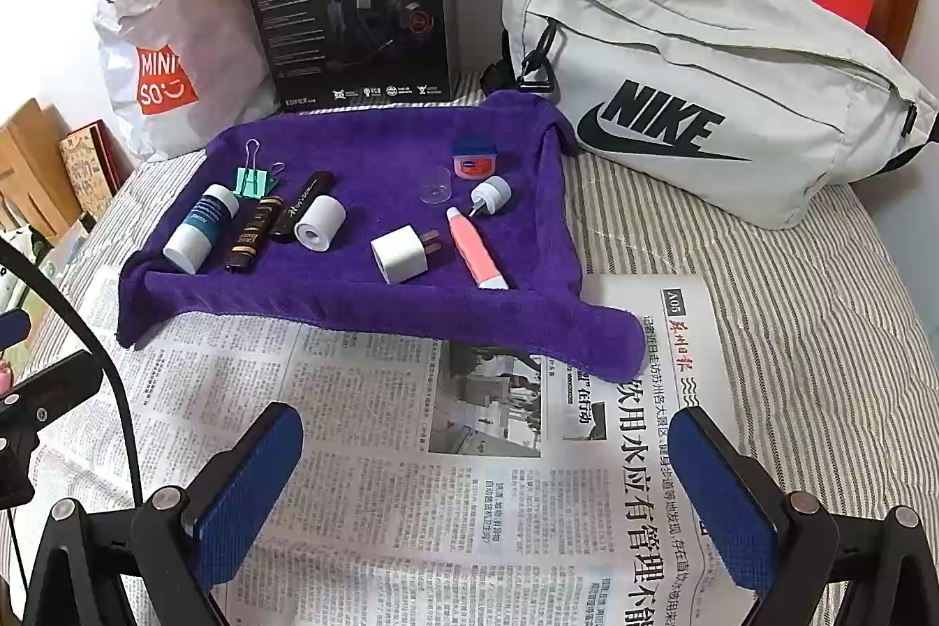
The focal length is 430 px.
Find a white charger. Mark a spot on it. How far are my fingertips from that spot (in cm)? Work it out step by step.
Where the fingertips would meet: pixel (490, 403), depth ≈ 12.9 cm
White charger: pixel (400, 252), depth ≈ 26.7 cm
Ahead = object depth − fingertip depth = 26.7 − 12.9 = 13.8 cm
Right of the fingertips ≈ -5.6 cm
Down from the fingertips ≈ -5.7 cm
Total distance = √(ahead² + right² + down²) = √(13.8² + (-5.6)² + (-5.7)²) = 15.9 cm
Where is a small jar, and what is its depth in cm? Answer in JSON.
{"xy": [474, 158], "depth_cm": 33.0}
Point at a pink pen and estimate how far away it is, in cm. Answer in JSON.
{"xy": [474, 250], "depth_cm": 28.6}
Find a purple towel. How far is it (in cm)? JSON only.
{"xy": [364, 306], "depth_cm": 24.5}
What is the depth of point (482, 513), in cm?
19.6
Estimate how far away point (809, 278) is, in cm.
28.2
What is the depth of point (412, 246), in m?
0.27
